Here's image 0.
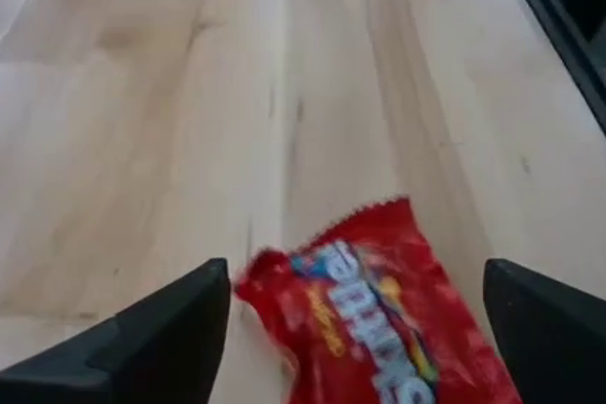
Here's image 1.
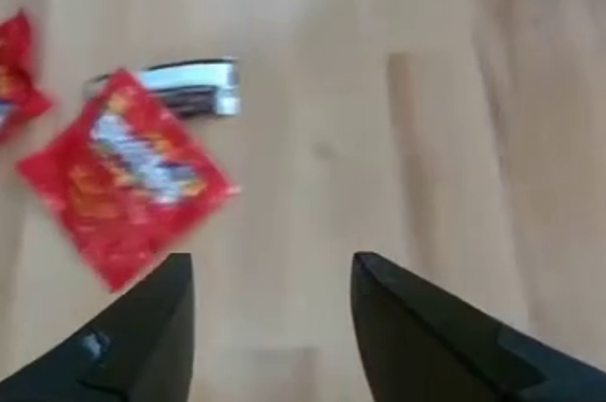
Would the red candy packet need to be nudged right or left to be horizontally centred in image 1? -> right
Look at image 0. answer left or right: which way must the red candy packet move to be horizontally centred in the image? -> left
